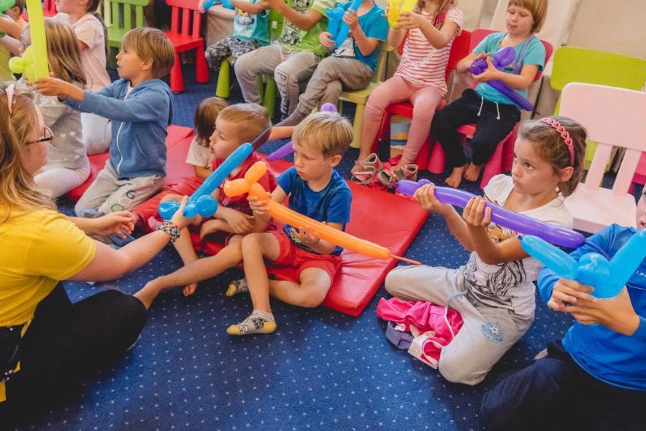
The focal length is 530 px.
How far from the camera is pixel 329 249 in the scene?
2064mm

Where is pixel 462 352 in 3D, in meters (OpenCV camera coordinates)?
(0.45, 0.44, 1.76)

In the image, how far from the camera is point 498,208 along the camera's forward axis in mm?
1436

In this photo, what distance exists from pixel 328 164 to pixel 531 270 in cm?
78

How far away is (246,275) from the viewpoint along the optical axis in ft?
6.55

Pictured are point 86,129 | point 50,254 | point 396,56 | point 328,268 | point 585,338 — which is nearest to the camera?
point 50,254

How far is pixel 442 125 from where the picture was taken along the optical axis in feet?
9.70

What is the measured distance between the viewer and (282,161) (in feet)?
9.77

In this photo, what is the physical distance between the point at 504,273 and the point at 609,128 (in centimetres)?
103

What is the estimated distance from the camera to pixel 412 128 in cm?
301

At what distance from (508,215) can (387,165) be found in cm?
158

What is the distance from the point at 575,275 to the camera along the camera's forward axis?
3.68ft

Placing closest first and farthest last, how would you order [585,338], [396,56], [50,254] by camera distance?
[50,254]
[585,338]
[396,56]

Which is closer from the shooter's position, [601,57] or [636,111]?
[636,111]

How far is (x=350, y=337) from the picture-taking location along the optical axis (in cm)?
194

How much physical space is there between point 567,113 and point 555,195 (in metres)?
0.89

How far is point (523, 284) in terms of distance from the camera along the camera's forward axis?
1.80m

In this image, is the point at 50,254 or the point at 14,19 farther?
the point at 14,19

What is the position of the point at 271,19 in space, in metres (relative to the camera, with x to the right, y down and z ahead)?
(-0.37, -1.39, 3.68)

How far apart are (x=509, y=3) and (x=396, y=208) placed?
1.26 meters

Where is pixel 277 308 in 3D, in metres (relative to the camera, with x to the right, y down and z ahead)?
(-0.18, 0.35, 2.04)

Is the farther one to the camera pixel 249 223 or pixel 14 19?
pixel 14 19

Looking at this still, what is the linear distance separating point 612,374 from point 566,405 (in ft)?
0.48
